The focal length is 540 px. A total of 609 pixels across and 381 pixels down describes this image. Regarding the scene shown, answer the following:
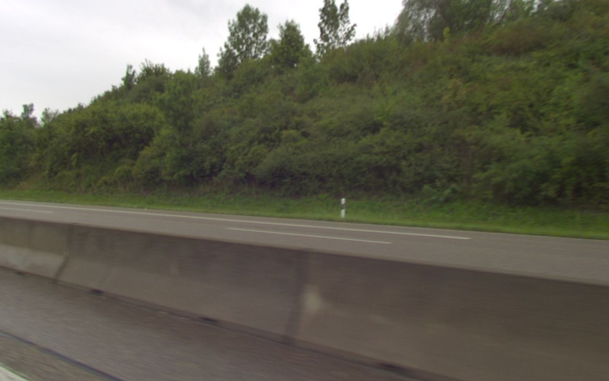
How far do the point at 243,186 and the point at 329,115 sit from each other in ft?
23.4

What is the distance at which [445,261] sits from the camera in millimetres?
11440

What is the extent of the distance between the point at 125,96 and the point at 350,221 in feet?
154

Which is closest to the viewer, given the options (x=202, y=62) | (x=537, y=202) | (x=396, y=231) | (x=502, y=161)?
(x=396, y=231)

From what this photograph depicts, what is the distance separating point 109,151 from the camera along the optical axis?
4842 centimetres

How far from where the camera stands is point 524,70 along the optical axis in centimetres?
3388

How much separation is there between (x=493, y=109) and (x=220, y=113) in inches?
896

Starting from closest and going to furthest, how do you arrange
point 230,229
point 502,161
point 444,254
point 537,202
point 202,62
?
point 444,254
point 230,229
point 537,202
point 502,161
point 202,62

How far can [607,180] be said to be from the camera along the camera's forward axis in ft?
77.4

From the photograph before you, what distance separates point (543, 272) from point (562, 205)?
50.3 ft

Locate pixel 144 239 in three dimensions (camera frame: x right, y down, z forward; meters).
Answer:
(-4.15, 1.23, 13.74)

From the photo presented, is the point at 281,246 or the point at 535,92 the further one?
the point at 535,92

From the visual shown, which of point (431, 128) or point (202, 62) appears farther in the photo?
point (202, 62)

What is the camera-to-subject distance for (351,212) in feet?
92.6

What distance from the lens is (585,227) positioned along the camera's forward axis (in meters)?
22.2

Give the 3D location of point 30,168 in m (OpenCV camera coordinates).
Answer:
(-29.14, -2.19, 54.91)

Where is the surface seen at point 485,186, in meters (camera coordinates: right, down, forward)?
(7.82, -0.22, 24.86)

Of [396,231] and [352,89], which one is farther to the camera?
[352,89]

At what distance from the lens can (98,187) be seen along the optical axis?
4495 cm

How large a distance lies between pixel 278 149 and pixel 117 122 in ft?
63.4

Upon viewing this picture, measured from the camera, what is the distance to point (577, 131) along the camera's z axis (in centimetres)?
2263

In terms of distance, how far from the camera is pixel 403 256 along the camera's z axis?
467 inches

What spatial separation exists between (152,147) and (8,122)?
89.4ft
